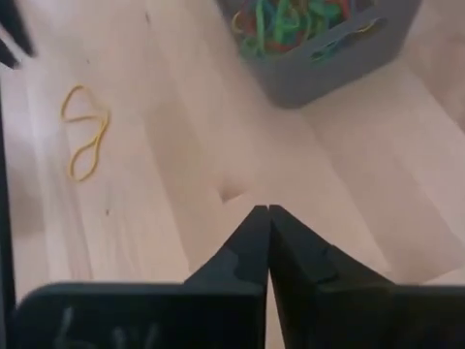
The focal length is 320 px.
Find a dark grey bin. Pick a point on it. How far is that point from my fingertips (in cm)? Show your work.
Where the fingertips would meet: pixel (267, 227), depth ≈ 10.9 cm
Dark grey bin: pixel (297, 79), depth ≈ 22.5 cm
Ahead = object depth − fingertip depth = 22.5 − 10.9 = 11.6 cm
Right of the fingertips ≈ 3.3 cm
Down from the fingertips ≈ -8.6 cm
Total distance = √(ahead² + right² + down²) = √(11.6² + 3.3² + (-8.6)²) = 14.8 cm
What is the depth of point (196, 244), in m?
0.264
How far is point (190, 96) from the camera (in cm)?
31.5
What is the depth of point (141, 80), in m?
0.343
